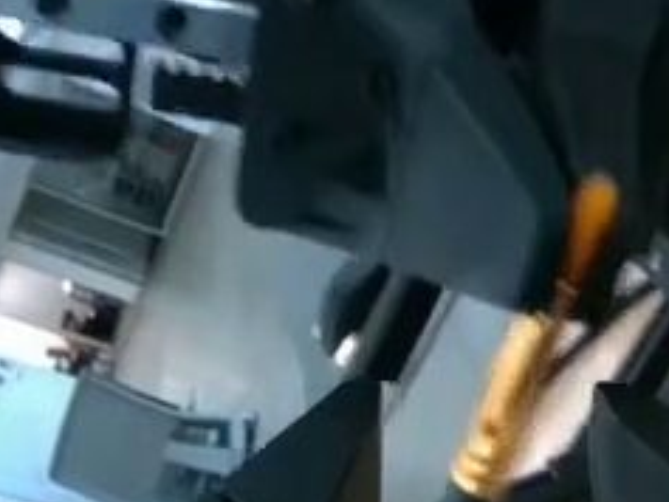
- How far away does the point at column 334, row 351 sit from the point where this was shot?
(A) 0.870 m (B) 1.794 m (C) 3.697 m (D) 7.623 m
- A
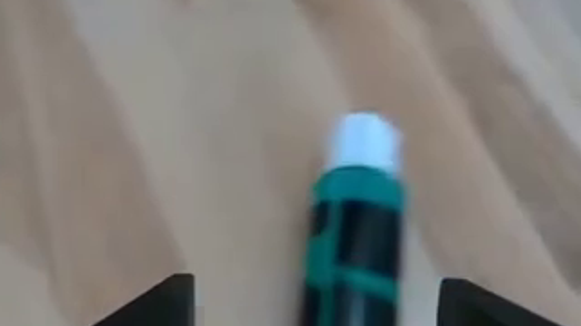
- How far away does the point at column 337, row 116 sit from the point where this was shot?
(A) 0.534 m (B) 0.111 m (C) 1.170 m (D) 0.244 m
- D
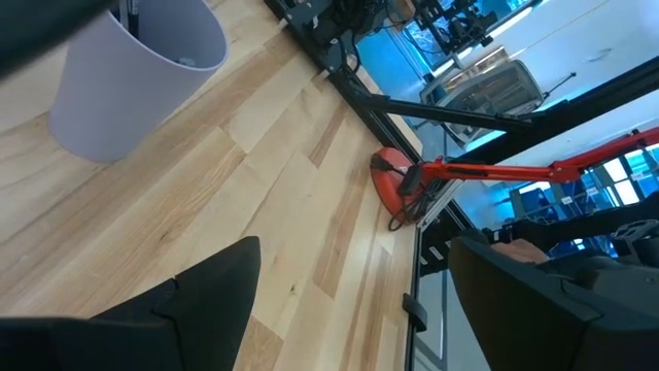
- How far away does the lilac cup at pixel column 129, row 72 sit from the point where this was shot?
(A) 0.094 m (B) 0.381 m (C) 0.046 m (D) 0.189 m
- D
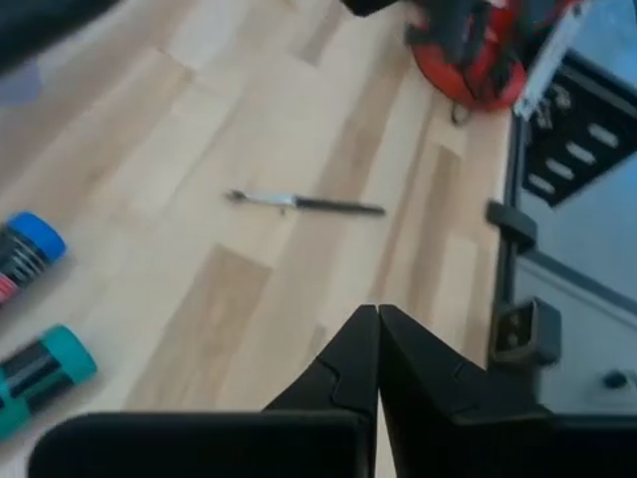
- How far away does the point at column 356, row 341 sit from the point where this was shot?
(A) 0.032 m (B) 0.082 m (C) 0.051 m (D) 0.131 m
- B
